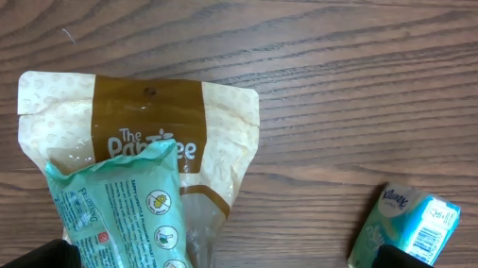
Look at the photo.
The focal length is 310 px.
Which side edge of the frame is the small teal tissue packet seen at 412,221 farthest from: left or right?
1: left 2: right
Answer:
1
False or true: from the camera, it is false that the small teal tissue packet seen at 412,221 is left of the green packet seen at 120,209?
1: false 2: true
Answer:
2
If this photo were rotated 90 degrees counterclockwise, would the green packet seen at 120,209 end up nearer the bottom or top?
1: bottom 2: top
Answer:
1
